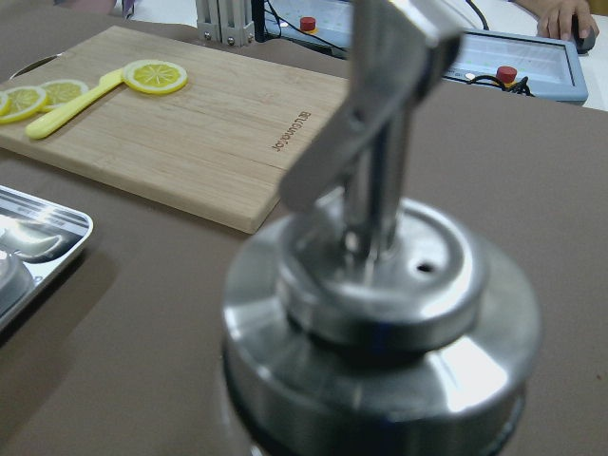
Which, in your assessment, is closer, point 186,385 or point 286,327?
point 286,327

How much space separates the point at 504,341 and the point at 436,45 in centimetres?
9.1

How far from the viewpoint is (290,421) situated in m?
0.13

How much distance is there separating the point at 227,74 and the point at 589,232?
0.37 m

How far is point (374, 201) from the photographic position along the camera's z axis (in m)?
0.13

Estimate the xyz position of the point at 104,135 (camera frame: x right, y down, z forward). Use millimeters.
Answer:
(-176, -80, 387)

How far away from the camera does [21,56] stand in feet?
1.71

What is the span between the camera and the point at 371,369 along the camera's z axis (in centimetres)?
12.8

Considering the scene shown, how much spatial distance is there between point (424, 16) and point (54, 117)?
38.8 centimetres

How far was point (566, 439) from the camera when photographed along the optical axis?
0.756ft

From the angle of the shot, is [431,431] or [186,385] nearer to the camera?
[431,431]

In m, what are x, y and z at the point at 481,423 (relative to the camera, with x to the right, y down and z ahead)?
(0.051, 0.057, 0.127)

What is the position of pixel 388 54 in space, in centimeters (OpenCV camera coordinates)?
(1.9, -4.0, 10.2)

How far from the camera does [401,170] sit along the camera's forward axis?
0.12 m

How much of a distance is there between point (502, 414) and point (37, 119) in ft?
1.37

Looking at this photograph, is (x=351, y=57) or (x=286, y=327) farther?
(x=286, y=327)

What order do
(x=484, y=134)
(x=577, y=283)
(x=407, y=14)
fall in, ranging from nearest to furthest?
(x=407, y=14)
(x=577, y=283)
(x=484, y=134)

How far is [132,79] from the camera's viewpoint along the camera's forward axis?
17.29 inches

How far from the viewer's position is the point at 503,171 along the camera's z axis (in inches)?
15.50

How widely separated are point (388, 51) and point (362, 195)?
1.55 inches

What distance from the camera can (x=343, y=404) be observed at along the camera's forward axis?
0.12 m

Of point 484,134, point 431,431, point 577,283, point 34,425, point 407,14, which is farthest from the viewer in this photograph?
point 484,134

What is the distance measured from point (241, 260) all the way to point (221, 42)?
0.47m
